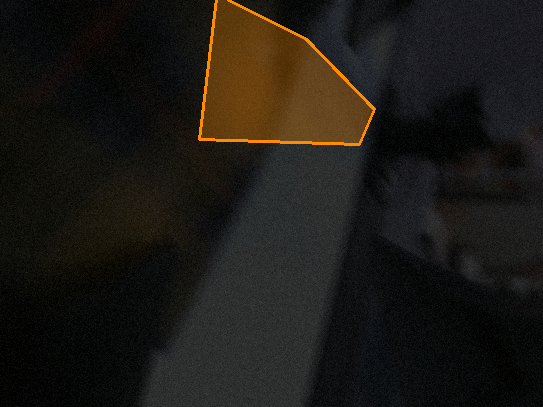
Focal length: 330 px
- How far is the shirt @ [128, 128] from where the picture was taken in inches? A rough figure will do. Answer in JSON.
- {"answer_in": 5}
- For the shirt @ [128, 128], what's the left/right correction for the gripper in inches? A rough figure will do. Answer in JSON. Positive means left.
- {"left_in": 2}
